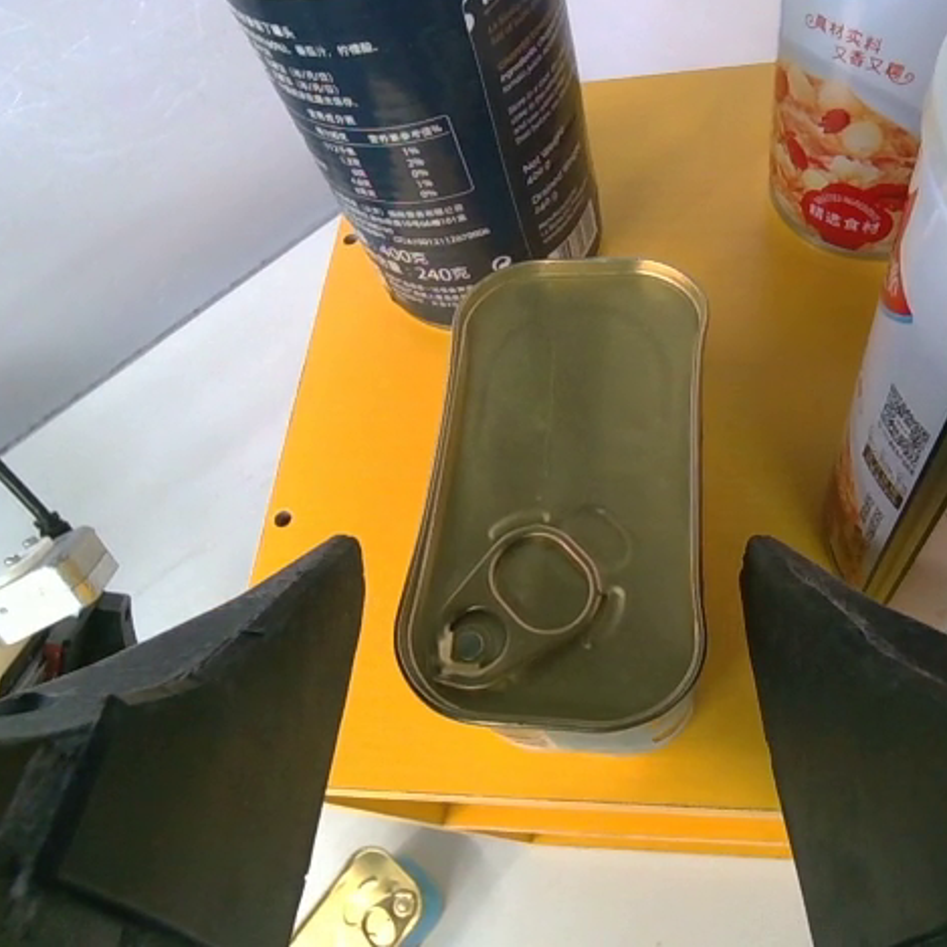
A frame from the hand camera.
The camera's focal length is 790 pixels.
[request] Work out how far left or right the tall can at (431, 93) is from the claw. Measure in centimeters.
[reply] left by 2.5 centimeters
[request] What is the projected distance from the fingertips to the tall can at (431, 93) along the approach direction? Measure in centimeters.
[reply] 8.3 centimeters
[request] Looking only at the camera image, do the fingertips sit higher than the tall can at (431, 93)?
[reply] no
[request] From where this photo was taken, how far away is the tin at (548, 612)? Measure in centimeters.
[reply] 14.3 centimeters
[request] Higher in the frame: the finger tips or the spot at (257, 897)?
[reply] the finger tips
